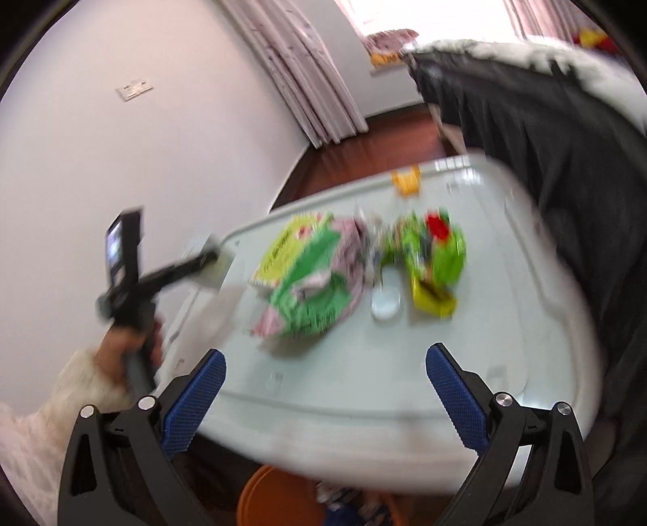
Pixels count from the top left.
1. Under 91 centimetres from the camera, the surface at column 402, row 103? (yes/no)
no
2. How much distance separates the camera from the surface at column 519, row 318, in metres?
0.178 metres
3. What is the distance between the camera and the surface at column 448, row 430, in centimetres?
15.5 centimetres
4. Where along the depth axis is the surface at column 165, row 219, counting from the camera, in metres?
0.726 metres
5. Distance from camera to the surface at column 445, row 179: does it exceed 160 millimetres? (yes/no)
yes
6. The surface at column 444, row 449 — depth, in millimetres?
145 millimetres
